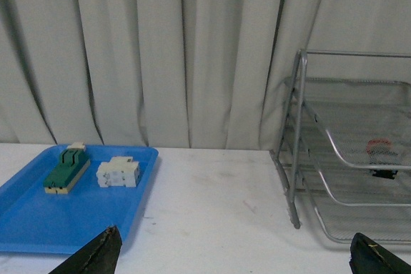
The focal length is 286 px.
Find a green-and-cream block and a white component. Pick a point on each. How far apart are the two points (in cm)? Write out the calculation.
Green-and-cream block: at (66, 172), depth ≈ 58.5 cm
White component: at (118, 172), depth ≈ 57.5 cm
Difference across the image ≈ 11.1 cm
Depth difference = 58.5 - 57.5 = 1.0 cm
Total distance = √(difference across the image² + depth difference²) = √(11.1² + 1.0²) = 11.1 cm
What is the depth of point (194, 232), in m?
0.479
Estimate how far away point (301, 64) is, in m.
0.481
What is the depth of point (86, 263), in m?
0.078
